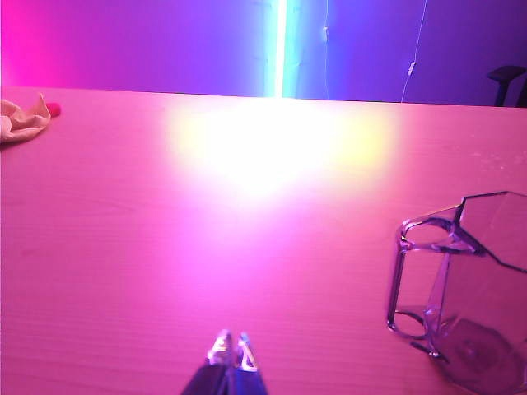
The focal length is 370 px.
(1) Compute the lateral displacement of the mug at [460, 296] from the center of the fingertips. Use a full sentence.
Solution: Lining my fingers up with the mug at [460, 296] takes a sideways move of 10.9 centimeters to the right.
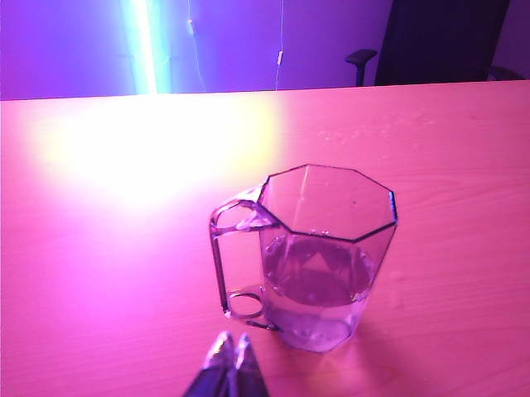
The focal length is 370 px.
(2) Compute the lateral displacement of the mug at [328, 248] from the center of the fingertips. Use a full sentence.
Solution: Lining my fingers up with the mug at [328, 248] takes a sideways move of 3.6 centimeters to the right.
